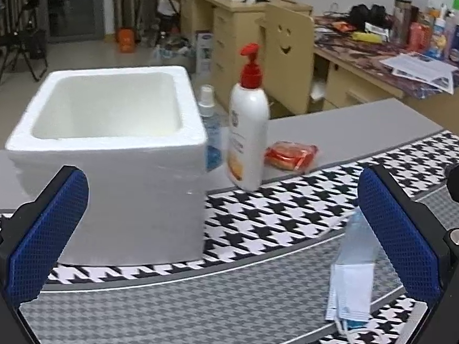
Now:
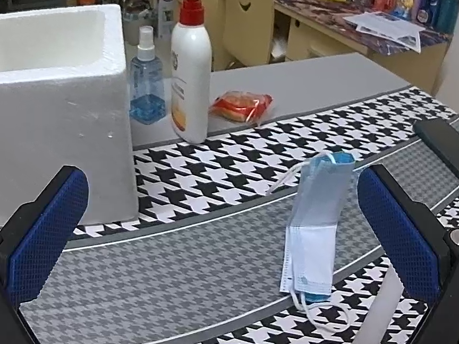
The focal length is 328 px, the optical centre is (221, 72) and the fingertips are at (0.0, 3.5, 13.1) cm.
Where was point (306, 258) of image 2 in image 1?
[348, 291]
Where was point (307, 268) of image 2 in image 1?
[349, 299]
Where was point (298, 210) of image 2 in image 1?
[342, 250]
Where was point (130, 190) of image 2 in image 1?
[197, 235]
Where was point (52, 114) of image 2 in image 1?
[139, 176]
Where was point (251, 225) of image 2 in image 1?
[301, 264]
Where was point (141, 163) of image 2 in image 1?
[203, 210]
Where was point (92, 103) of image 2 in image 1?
[176, 167]
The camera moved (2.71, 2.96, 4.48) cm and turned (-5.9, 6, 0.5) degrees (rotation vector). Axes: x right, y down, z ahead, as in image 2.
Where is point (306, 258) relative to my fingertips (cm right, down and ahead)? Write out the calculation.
Match in image 1: (348, 291)
Lens distortion: too large to triangulate
Depth ≈ 24.1 cm
Right of the camera ≈ 7.2 cm
Down from the camera ≈ 15.9 cm
From the fingertips = (right, down, depth) - fingertips = (7.2, 15.9, 24.1) - (0.0, 3.5, 13.1) = (7.2, 12.4, 11.0) cm
Between the fingers? no
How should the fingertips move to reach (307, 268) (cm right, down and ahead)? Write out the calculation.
Match in image 1: (349, 299)
Lens distortion: too large to triangulate
Depth ≈ 22.9 cm
Right of the camera ≈ 7.0 cm
Down from the camera ≈ 16.2 cm
From the fingertips = (right, down, depth) - fingertips = (7.0, 16.2, 22.9) - (0.0, 3.5, 13.1) = (7.0, 12.7, 9.8) cm
Between the fingers? no
